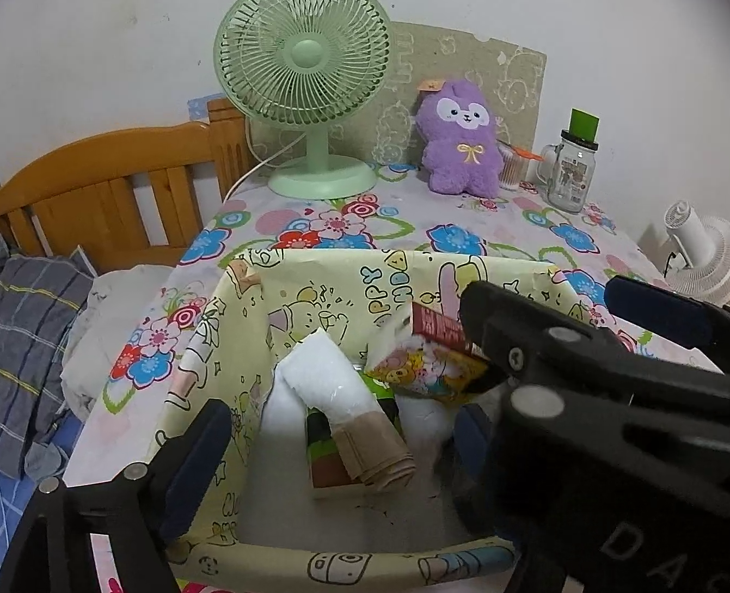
Any idea how far the purple plush toy at (462, 145) is from the green lid at (584, 125)? In cm, please. -> approx. 23.2 cm
Can you tell how far the green desk fan at (307, 76) is from the camera? In cm, please. -> approx. 32.1 cm
If I'm looking through this camera, how far away is the green lid at (584, 125)? In cm, please. -> approx. 42.2 cm
Is the point at (437, 192) out past 100 cm from the camera? (Y/N) -> N
